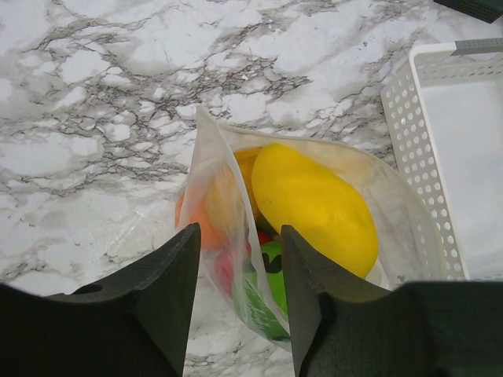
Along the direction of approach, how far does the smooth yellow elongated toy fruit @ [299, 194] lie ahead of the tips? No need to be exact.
5 centimetres
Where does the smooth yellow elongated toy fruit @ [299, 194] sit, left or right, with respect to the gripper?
right
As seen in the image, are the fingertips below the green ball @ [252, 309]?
no
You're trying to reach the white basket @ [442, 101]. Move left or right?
right
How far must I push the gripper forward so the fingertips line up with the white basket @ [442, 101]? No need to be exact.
30 centimetres
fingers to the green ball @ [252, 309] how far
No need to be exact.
10 centimetres
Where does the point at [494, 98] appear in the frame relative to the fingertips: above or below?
above
